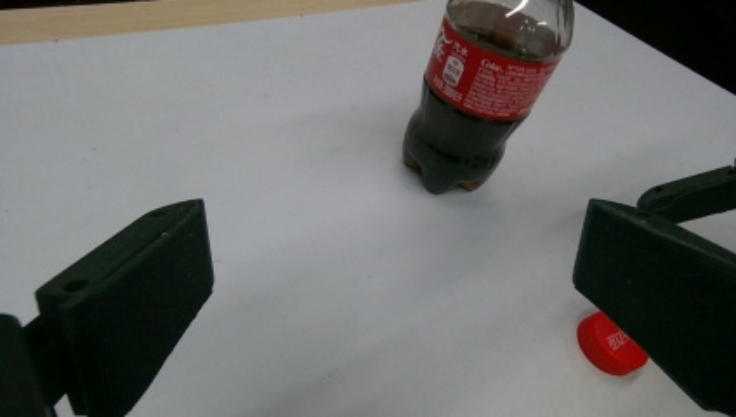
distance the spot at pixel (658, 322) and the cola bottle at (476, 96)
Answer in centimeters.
13.4 centimeters
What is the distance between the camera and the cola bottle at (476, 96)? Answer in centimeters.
18.4 centimeters
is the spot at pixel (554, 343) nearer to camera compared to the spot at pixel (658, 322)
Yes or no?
no
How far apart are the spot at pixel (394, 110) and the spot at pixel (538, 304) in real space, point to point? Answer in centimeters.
16.9 centimeters
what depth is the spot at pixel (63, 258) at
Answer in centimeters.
17.4 centimeters
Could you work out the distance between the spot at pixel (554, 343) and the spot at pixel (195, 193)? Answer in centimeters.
20.7 centimeters
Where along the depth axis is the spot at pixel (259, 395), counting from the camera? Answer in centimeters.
15.4 centimeters
